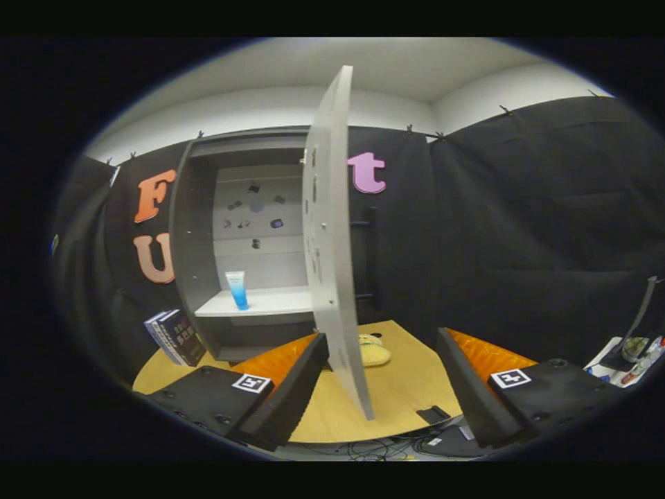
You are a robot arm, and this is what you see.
Depth-wise, point [402, 142] or point [503, 357]: which comes first? Answer: point [503, 357]
What depth does the camera see point [389, 342] at in millimetres? Leave out the unit. Answer: 849
I'd like the distance from the camera to point [449, 261]. Report lengths in millimetres. Leave out the unit. Answer: 1108
Guess how far point [406, 319] is from the lens. Report lengths in millimetres. Leave out the unit. Answer: 1145
What's the range from the camera to point [490, 238] in millimetres? Leave out the unit. Answer: 868
Please report the distance between the lens and point [303, 326]. Report lengths in millimetres. Leave out the unit. Answer: 899
